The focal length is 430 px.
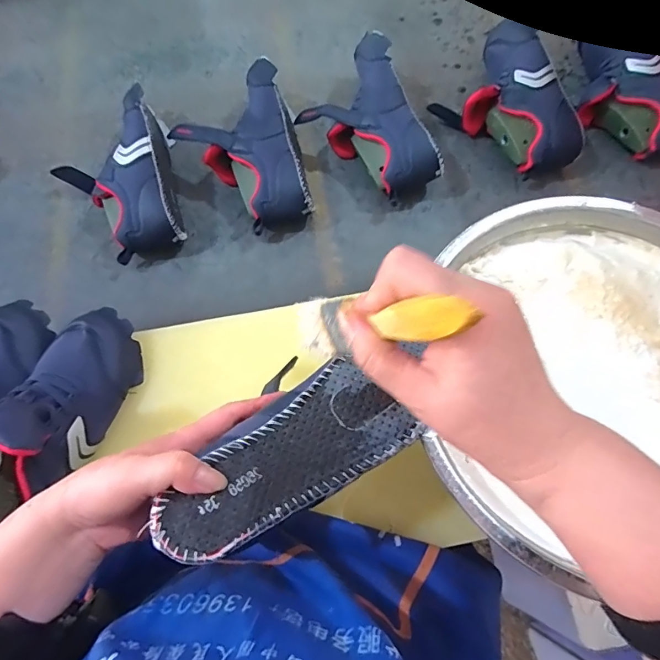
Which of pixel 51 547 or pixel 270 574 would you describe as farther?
pixel 270 574

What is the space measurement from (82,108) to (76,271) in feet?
0.96

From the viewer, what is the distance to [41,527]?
0.907ft

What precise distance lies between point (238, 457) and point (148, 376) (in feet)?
0.70

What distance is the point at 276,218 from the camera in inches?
21.63

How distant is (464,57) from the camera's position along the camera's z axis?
27.57 inches

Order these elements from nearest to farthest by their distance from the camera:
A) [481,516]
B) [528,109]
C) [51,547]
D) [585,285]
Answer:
[51,547] → [481,516] → [585,285] → [528,109]

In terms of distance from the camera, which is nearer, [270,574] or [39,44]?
[270,574]

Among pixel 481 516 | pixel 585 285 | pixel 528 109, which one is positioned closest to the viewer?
pixel 481 516

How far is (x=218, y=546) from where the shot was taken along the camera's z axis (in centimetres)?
27.0

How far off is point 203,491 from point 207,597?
0.08 meters

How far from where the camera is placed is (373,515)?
15.96 inches

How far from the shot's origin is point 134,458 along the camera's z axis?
0.27 m

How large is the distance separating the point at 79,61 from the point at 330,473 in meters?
0.79

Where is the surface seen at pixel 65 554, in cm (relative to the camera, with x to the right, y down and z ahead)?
(-17.4, 14.8, 28.5)

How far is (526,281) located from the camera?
1.404 feet

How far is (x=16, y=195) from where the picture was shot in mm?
603

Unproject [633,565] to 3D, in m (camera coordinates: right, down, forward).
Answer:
(0.129, 0.100, 0.184)

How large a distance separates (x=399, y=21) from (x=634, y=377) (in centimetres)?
67.8

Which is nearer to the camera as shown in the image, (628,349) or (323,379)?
(323,379)

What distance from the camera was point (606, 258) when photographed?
17.13 inches

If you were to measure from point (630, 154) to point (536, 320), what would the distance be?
0.40 m

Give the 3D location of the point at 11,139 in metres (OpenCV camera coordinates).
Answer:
(-0.471, -0.282, 0.640)
